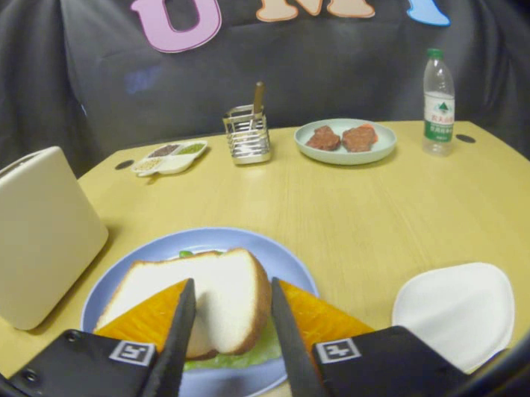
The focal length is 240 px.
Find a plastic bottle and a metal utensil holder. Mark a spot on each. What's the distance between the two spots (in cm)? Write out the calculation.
Plastic bottle: at (438, 103), depth ≈ 30.0 cm
Metal utensil holder: at (247, 133), depth ≈ 46.2 cm
Difference across the image ≈ 34.4 cm
Depth difference = 46.2 - 30.0 = 16.2 cm
Distance = sqrt(difference across the image^2 + depth difference^2) = sqrt(34.4^2 + 16.2^2) = 38.0 cm
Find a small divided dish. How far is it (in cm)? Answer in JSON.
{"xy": [170, 158], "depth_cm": 55.7}
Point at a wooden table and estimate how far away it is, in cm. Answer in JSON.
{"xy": [388, 209], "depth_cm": 27.0}
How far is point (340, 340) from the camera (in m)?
0.066
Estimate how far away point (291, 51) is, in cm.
60.3
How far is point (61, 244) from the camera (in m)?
0.223
